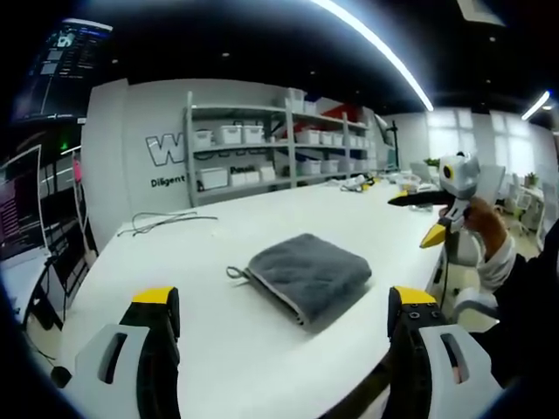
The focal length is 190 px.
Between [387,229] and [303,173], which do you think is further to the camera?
[303,173]

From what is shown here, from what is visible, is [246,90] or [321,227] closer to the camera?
[321,227]

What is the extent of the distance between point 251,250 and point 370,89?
4665mm

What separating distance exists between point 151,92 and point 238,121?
63.32 inches

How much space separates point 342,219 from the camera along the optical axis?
0.69 metres

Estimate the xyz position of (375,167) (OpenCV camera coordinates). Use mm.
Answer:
(2664, -1207, 4788)

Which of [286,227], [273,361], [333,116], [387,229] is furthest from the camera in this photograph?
[333,116]

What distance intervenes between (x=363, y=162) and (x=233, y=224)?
445.2 cm

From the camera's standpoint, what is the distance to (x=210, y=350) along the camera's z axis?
187mm

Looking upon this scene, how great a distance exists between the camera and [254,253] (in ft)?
1.57

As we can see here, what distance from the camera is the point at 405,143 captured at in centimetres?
481.5

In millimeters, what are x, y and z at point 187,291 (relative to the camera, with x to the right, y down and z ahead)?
(-194, 168, 319)

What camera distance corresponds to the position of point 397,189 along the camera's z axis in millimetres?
1214

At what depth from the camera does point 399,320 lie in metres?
0.07

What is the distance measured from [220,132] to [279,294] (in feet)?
7.72

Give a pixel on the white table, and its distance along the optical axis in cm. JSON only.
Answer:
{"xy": [262, 367], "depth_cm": 16.7}

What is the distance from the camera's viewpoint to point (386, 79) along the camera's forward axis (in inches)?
111.20

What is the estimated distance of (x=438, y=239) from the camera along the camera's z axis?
0.20 metres

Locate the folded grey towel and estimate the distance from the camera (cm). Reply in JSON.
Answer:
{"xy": [310, 273], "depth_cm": 27.7}
